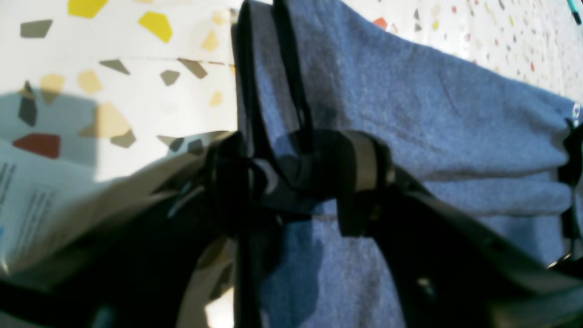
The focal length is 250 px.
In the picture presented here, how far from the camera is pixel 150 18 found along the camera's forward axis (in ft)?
0.35

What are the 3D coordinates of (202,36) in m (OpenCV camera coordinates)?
(-0.044, -0.061, 0.115)

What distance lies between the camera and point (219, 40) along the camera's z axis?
0.375 ft

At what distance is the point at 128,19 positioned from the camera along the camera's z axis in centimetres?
10.2

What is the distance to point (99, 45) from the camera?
0.320ft

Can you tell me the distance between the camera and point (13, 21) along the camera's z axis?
0.09 metres

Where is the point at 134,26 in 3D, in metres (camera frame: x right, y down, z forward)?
(-0.068, -0.059, 0.103)

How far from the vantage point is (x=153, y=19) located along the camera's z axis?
0.349 feet

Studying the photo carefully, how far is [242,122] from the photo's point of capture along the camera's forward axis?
11.1 centimetres

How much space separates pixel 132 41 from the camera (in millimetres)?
103

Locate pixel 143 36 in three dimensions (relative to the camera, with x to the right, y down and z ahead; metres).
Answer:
(-0.065, -0.055, 0.104)

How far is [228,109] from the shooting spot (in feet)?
0.36
